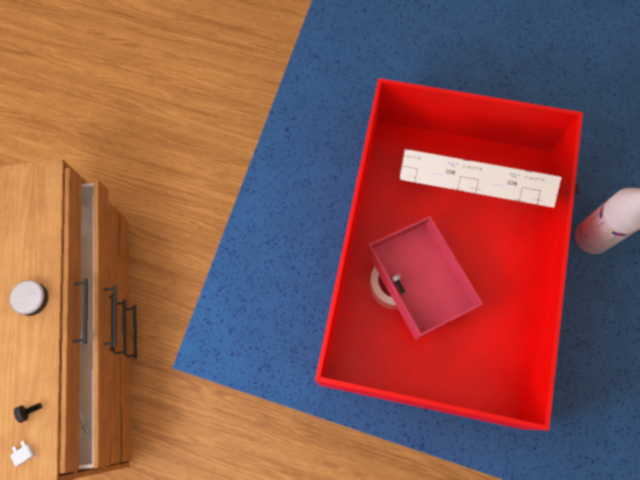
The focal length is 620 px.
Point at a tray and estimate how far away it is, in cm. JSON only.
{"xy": [423, 277], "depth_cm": 122.6}
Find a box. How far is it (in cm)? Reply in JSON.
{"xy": [480, 178], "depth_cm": 111.9}
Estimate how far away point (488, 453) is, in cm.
118.0
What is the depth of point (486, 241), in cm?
129.5
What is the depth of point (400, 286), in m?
1.20
